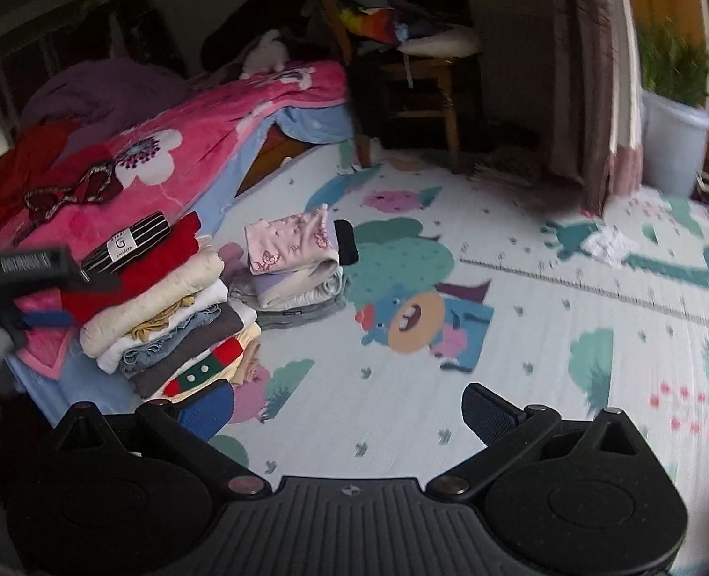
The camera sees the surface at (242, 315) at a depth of 25 inches.
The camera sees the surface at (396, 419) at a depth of 21 inches.
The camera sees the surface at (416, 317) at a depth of 28 inches.
